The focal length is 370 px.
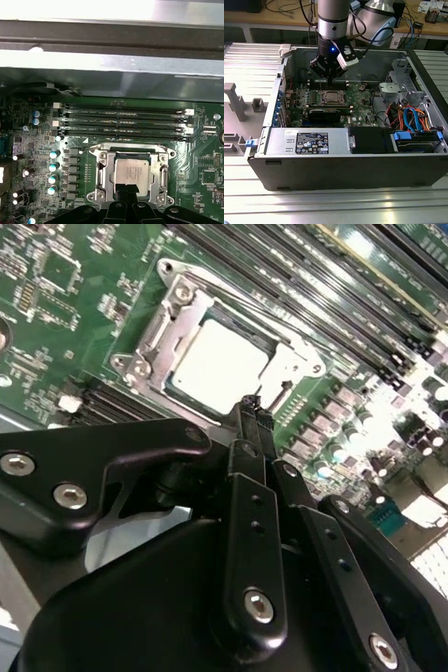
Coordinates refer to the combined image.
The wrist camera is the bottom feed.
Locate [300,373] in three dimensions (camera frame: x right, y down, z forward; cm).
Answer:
(4.1, -4.1, 20.2)

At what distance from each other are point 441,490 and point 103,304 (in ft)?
0.704

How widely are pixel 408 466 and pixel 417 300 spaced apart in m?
0.104

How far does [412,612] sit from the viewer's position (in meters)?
0.090

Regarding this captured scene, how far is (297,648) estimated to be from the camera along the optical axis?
0.067 meters

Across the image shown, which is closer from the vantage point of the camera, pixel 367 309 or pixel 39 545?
pixel 39 545

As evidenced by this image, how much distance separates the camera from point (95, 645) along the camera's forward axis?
0.053 meters

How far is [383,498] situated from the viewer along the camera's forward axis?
0.781 ft

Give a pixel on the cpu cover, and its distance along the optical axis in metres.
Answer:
[167, 336], 0.190 metres

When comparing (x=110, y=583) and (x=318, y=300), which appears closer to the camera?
(x=110, y=583)

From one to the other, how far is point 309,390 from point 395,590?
0.447ft

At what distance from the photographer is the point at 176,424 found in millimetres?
112

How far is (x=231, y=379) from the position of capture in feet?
0.658

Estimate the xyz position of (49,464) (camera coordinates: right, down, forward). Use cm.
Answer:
(-3.6, 0.3, 7.5)

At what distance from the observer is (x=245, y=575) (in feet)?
0.225

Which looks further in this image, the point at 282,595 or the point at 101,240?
the point at 101,240

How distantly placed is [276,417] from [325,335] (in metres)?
0.054

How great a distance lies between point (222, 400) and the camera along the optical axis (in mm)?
207
